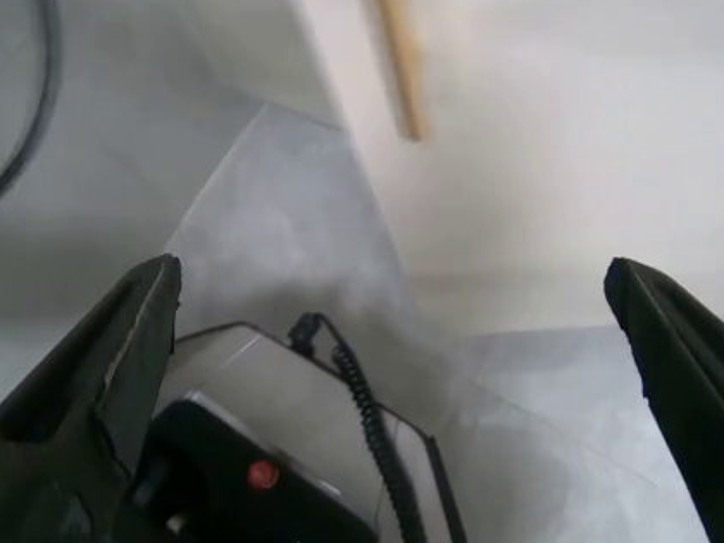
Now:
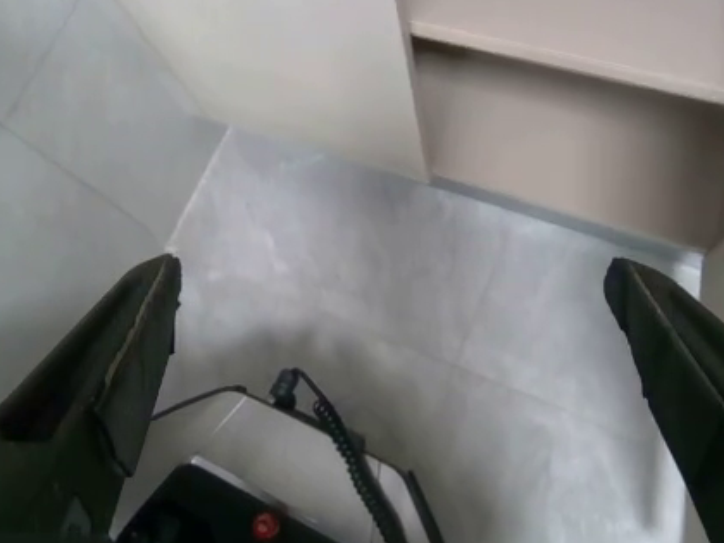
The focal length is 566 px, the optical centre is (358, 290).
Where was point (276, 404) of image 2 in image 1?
[293, 347]
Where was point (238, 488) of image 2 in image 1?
[237, 431]
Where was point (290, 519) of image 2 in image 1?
[290, 471]
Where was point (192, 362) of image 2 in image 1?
[212, 302]
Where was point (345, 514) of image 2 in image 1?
[353, 472]
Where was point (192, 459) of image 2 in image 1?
[192, 395]
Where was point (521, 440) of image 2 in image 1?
[560, 419]
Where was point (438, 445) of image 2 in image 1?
[465, 415]
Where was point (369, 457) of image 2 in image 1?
[389, 417]
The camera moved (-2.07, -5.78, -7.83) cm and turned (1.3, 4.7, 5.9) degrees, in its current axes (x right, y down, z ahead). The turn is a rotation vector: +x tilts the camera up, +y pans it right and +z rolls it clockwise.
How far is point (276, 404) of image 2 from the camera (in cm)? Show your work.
Match in image 1: (293, 347)
Lens distortion: small
Corrected for the turn = (293, 347) rotated by (-1.3, -4.7, -5.9) degrees = (252, 370)
Parallax in y = 370 - 404 = -34 px
Pixels from centre = 370 - 290 = 80 px
Depth = (focal length × move down - pixels from centre × move ahead) / parallax = (566 × (-5.78) - 80 × (-7.83)) / (-34) = (-3271.48 - (-626.4)) / (-34) = -2645.08 / (-34) = 77.8 cm
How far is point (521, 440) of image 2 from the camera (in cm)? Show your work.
Match in image 1: (560, 419)
Lens distortion: small
Corrected for the turn = (560, 419) rotated by (-1.3, -4.7, -5.9) degrees = (522, 410)
Parallax in y = 410 - 440 = -30 px
Pixels from centre = 410 - 290 = 120 px
Depth = (focal length × move down - pixels from centre × move ahead) / parallax = (566 × (-5.78) - 120 × (-7.83)) / (-30) = (-3271.48 - (-939.6)) / (-30) = -2331.88 / (-30) = 77.7 cm
